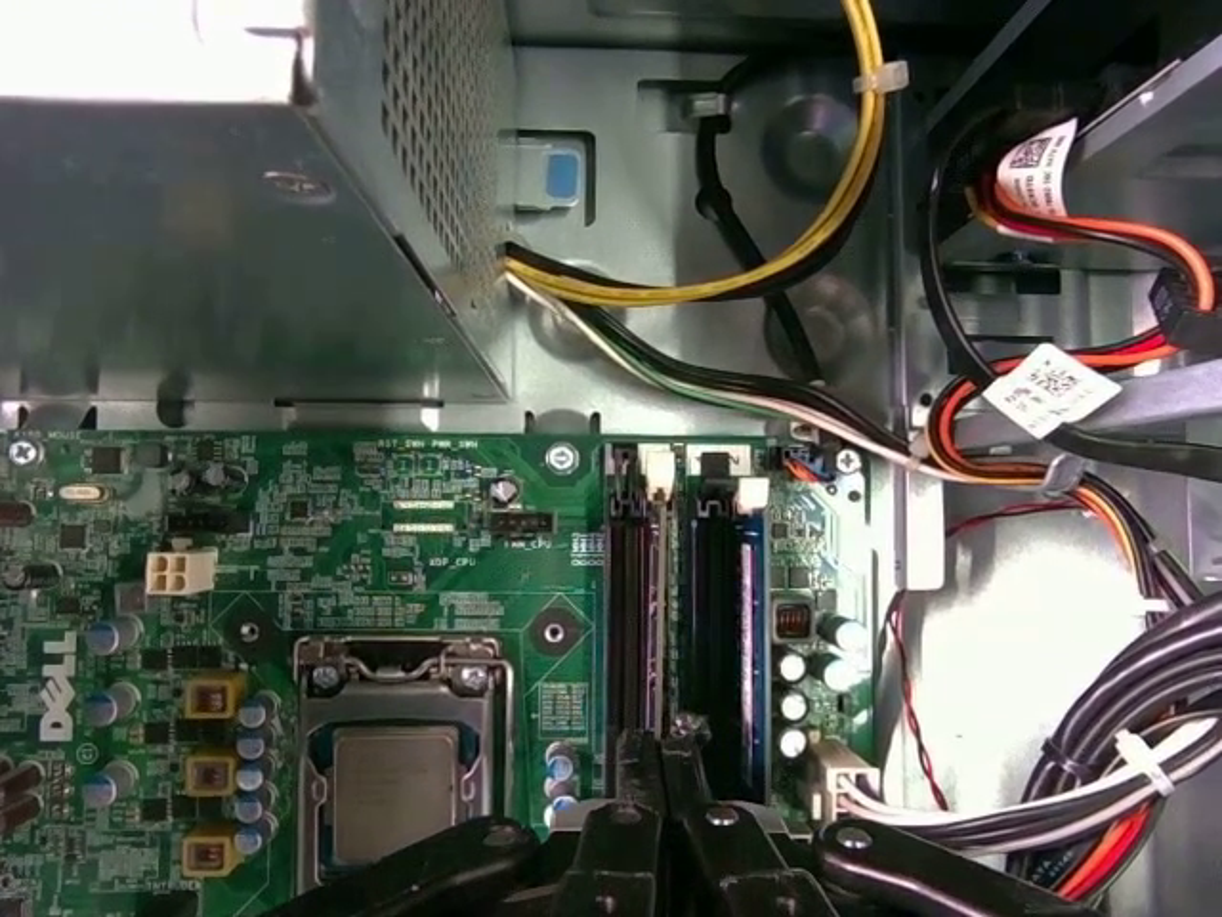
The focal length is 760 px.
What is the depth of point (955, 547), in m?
0.210
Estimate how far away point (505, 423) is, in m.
0.199
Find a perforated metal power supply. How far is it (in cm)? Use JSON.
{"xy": [193, 251], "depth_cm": 7.9}
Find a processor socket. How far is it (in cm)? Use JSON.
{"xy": [392, 784], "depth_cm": 18.0}
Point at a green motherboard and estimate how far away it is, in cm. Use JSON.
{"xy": [384, 518], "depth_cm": 18.9}
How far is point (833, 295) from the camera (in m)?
0.206
